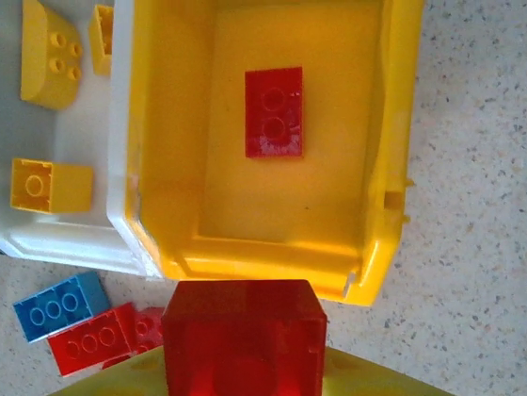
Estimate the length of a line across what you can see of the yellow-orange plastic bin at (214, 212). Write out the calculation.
Physical size ≈ 12.0 cm
Edges: (127, 138), (407, 153)
Size in the image = √((407 - 127)² + (153 - 138)²) = 280 px
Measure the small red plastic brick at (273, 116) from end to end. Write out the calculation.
Physical size ≈ 4.7 cm
Edges: (273, 70), (274, 156)
Size in the image = √((274 - 273)² + (156 - 70)²) = 86 px
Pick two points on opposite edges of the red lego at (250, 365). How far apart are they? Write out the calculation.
Physical size ≈ 3.0 cm
Edges: (165, 367), (321, 365)
Size in the image = √((321 - 165)² + (367 - 365)²) = 156 px
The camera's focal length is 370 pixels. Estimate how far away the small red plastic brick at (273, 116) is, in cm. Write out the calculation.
Distance = focal length · physical size / size in the image = 370 · 4.7 / 86 = 20.2 cm
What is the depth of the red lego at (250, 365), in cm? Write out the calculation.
Distance = focal length · physical size / size in the image = 370 · 3.0 / 156 = 7.1 cm
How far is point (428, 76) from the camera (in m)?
0.205
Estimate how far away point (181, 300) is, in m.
0.078
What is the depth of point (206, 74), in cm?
22.4
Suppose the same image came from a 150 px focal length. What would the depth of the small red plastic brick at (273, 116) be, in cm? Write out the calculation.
Distance = focal length · physical size / size in the image = 150 · 4.7 / 86 = 8.2 cm
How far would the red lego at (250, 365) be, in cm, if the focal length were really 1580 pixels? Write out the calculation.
Distance = focal length · physical size / size in the image = 1580 · 3.0 / 156 = 30.4 cm
